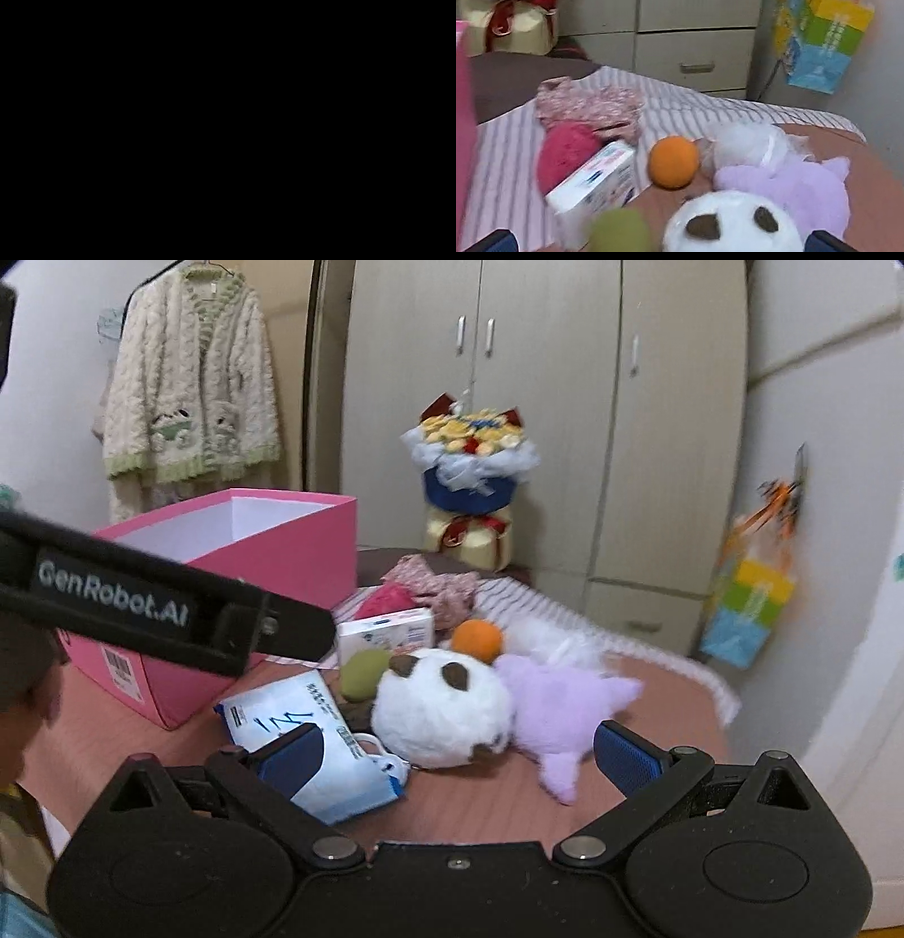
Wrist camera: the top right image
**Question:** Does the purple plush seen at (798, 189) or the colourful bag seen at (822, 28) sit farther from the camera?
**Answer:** the colourful bag

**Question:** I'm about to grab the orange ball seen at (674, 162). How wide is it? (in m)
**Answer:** 0.042 metres

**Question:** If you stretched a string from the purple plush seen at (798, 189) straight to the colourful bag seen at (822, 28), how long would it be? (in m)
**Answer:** 0.530 metres

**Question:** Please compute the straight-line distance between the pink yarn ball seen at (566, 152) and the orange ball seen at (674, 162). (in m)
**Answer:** 0.085 metres

